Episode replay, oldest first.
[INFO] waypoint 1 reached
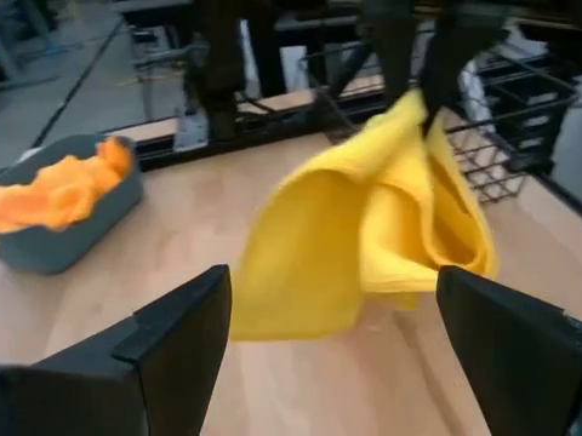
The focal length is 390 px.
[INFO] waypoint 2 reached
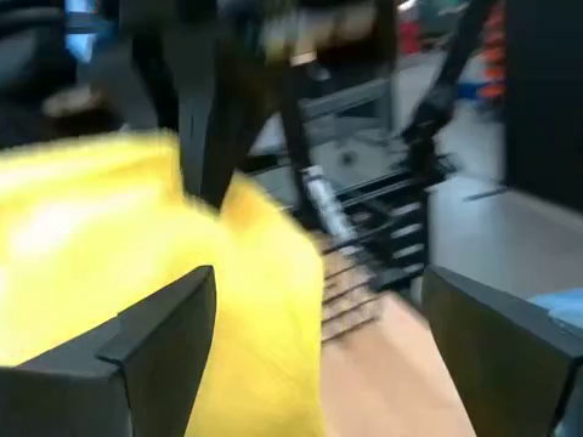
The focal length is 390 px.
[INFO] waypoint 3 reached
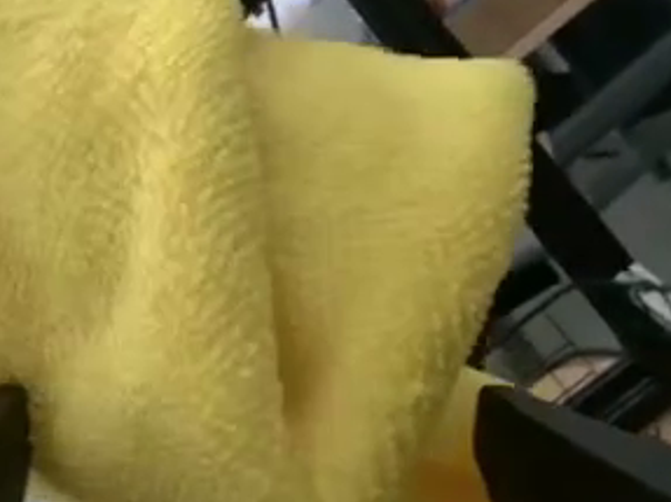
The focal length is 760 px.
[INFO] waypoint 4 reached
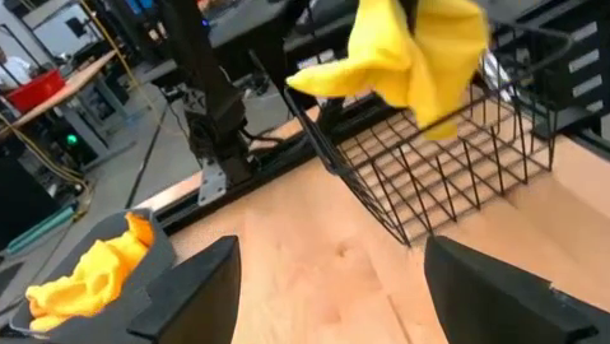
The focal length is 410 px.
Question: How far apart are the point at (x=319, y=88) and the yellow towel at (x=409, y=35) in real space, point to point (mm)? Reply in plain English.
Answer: Around 78mm.

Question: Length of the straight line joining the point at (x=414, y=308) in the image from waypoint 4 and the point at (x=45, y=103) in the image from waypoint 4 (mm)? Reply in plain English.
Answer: About 4759mm.

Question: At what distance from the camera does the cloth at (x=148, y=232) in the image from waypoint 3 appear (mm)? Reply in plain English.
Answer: Maybe 95mm.

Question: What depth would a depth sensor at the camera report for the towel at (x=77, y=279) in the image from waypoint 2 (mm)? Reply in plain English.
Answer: That's 114mm.

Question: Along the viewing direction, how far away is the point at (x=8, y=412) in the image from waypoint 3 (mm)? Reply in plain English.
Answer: Close to 87mm.

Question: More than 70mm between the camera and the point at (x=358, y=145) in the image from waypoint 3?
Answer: Yes.

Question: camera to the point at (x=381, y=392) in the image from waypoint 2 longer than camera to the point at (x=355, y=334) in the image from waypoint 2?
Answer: No.

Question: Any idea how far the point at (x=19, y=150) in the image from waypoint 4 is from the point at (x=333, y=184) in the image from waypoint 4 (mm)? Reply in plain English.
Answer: It's about 4564mm.

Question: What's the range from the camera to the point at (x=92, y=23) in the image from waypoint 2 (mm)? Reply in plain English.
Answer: It's roughly 176mm from the lens.

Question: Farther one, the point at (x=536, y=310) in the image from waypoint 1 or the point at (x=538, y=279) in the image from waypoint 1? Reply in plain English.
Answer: The point at (x=538, y=279) in the image from waypoint 1 lies farther out.

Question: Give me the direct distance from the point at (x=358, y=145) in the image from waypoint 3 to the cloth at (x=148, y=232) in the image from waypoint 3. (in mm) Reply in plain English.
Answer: Around 32mm.

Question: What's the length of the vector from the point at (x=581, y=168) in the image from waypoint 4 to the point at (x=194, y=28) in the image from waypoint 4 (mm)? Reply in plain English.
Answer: I get 451mm.

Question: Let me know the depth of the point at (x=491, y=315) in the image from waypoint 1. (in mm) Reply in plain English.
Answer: About 80mm from the camera.

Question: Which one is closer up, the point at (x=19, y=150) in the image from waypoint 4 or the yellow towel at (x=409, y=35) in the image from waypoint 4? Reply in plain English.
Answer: It's the yellow towel at (x=409, y=35) in the image from waypoint 4.

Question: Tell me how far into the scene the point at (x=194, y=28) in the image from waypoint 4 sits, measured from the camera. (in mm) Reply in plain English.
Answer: Approximately 516mm.

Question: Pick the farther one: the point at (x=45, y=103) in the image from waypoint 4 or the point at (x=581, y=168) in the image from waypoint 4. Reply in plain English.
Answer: Looks like the point at (x=45, y=103) in the image from waypoint 4.

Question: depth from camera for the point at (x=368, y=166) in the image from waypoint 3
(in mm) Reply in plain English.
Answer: 106mm from the camera.

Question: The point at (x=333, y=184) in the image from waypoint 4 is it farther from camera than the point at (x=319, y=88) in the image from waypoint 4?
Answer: Yes.

